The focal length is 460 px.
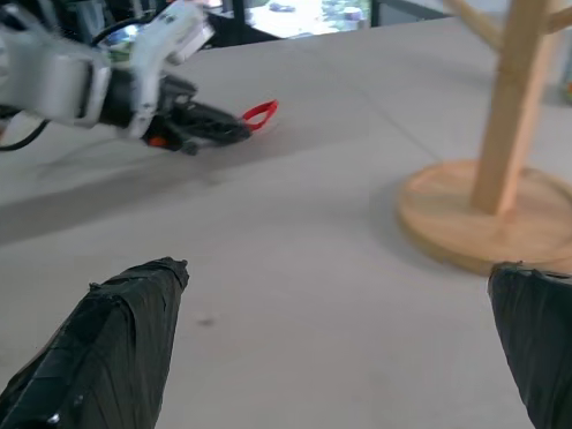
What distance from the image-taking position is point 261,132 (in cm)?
45.3

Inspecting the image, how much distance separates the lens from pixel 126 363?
0.225 ft

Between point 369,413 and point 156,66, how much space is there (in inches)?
11.88

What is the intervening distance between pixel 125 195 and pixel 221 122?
108 millimetres

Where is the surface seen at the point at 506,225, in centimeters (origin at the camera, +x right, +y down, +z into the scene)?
(13.7, 0.7, 27.9)

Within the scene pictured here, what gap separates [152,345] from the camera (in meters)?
0.08

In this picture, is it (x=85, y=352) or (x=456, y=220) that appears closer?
(x=85, y=352)

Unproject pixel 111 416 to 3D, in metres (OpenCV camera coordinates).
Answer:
(-0.025, 0.029, 0.063)

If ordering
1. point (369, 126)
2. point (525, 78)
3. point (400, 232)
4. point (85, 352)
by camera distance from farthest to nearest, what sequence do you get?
point (369, 126) → point (400, 232) → point (525, 78) → point (85, 352)

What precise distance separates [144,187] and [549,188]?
304mm

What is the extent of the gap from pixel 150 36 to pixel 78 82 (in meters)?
0.07

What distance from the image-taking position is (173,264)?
0.320ft

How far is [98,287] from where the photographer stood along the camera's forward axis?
77 mm

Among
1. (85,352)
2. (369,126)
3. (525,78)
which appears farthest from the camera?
(369,126)

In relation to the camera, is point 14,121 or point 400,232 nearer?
point 400,232

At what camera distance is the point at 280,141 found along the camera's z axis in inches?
16.99

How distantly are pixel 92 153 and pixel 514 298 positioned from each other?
0.43m

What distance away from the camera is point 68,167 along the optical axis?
1.382 ft

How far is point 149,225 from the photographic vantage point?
0.33 meters

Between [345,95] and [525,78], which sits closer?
[525,78]

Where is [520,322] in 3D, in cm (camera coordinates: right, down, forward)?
(4.5, 2.1, 8.5)

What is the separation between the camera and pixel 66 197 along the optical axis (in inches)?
14.76

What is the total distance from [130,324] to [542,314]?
0.07m
